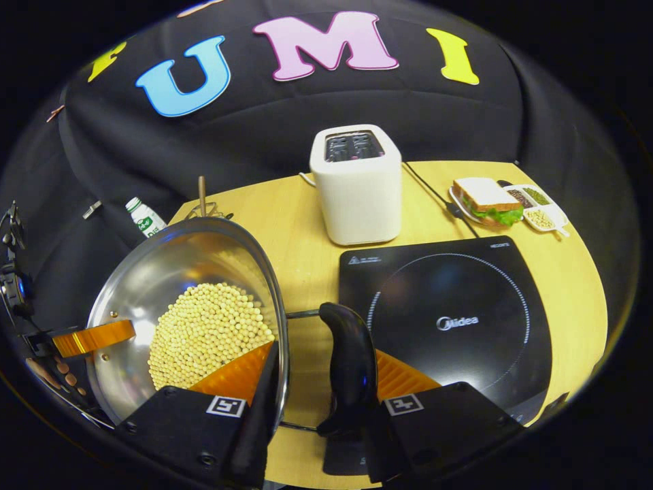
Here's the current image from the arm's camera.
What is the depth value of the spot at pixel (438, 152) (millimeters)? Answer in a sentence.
The spot at pixel (438, 152) lies at roughly 639 millimeters from the camera.
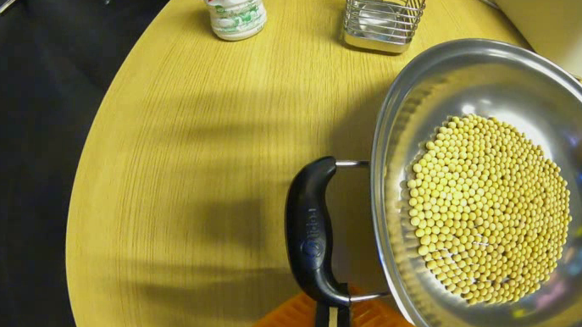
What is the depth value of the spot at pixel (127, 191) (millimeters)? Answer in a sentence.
The spot at pixel (127, 191) lies at roughly 204 millimeters from the camera.
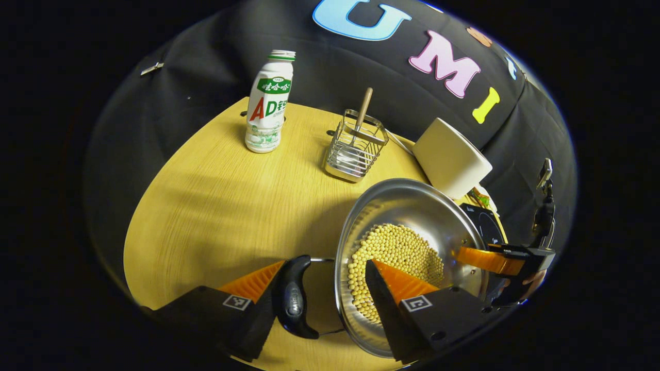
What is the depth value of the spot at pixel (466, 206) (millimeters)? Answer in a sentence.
The spot at pixel (466, 206) lies at roughly 284 millimeters from the camera.
